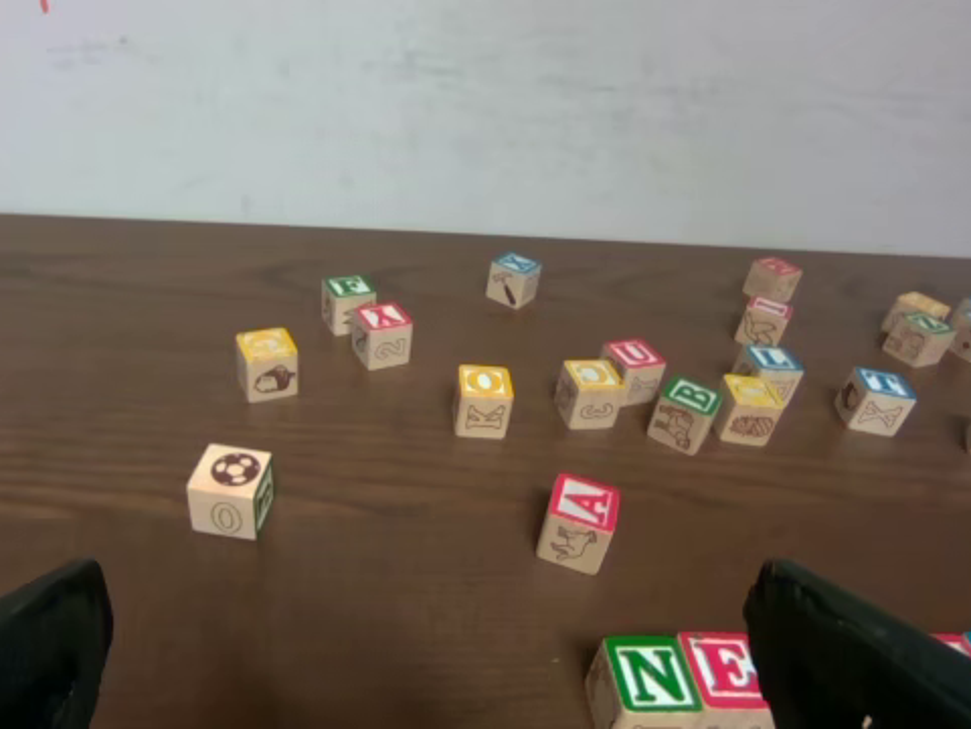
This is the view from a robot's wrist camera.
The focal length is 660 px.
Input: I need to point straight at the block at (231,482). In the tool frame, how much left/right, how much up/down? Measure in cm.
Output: 8.4 to the left, 10.1 down
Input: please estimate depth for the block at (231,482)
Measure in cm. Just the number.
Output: 28.8
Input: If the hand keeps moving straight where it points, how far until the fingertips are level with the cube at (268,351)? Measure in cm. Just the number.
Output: 26.8
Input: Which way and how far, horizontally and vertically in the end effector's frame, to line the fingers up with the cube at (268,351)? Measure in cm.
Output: 8.8 to the left, 8.5 down
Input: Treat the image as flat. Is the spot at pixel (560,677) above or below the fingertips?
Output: below
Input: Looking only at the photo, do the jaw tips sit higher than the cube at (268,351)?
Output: no
